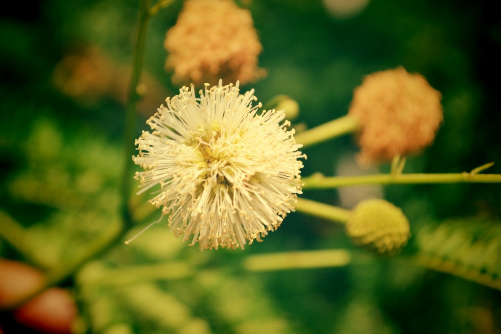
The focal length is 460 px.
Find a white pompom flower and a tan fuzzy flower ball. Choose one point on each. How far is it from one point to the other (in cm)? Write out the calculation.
White pompom flower: pixel (220, 166), depth ≈ 4.8 cm
Tan fuzzy flower ball: pixel (395, 115), depth ≈ 5.9 cm
Gap across the image ≈ 2.3 cm
Depth gap = 5.9 - 4.8 = 1.1 cm
Total distance = √(gap across the image² + depth gap²) = √(2.3² + 1.1²) = 2.5 cm
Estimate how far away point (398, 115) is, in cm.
5.9
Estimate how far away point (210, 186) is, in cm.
4.7
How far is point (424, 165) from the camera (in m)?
0.073
